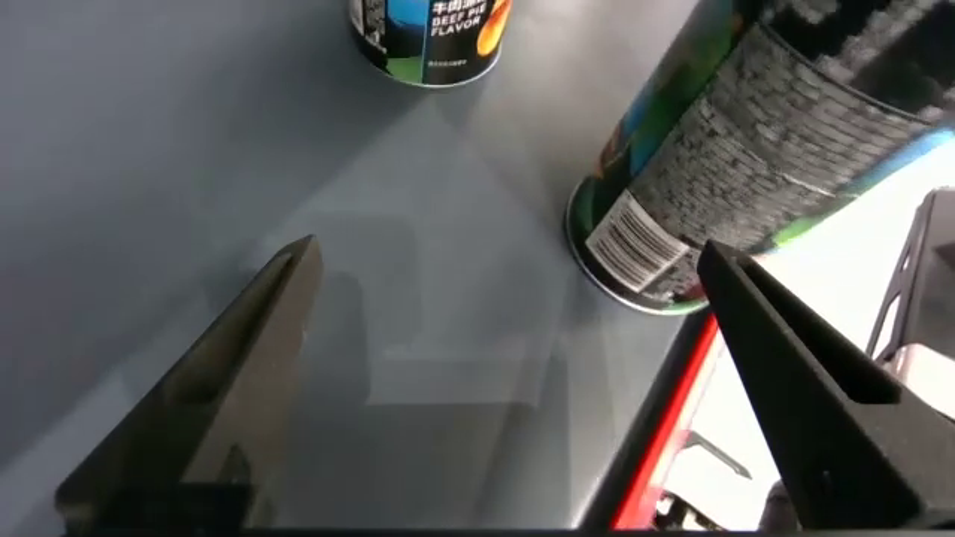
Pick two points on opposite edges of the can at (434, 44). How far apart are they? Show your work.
True size ~ 5.6 cm
Opposite edges: (358, 44), (500, 44)
Size in pixels = 500 - 358 = 142 px
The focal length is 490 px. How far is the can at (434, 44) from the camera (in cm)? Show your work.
Depth = focal length * true size / size in pixels = 490 * 5.6 / 142 = 19.3 cm
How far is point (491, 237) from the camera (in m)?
0.171
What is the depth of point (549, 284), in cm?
16.7
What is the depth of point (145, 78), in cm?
18.0
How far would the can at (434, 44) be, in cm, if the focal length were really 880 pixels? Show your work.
Depth = focal length * true size / size in pixels = 880 * 5.6 / 142 = 34.7 cm
